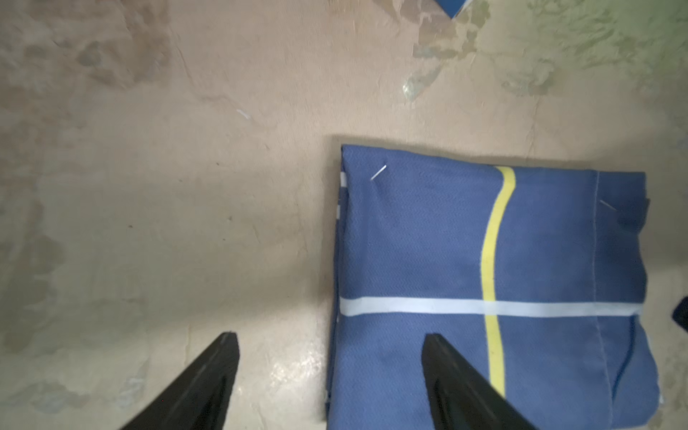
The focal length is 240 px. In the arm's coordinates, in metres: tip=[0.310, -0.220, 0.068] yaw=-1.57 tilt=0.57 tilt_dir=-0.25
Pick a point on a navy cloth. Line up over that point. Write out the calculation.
Navy cloth: pixel (412, 224)
Going straight down, the gripper lands at: (320, 305)
Offset right in the image ~ 0.059 m
Offset up in the image ~ 0.046 m
Image right, in the arm's axes = (cos(yaw), sin(yaw)) = (cos(-1.57), sin(-1.57)) = (0.001, -1.000)
Image up, in the arm's axes = (-sin(yaw), cos(yaw)) = (1.000, 0.001)
Move = offset right * image right + offset up * image up = 0.059 * (0.001, -1.000) + 0.046 * (1.000, 0.001) = (0.046, -0.059) m
Target = tip + move = (0.310, -0.220) + (0.046, -0.059) = (0.356, -0.279) m
Length of the move = sqrt(0.046**2 + (-0.059)**2) = 0.075 m
Lined up already (within 0.02 m)? 0.075 >= 0.02, so no
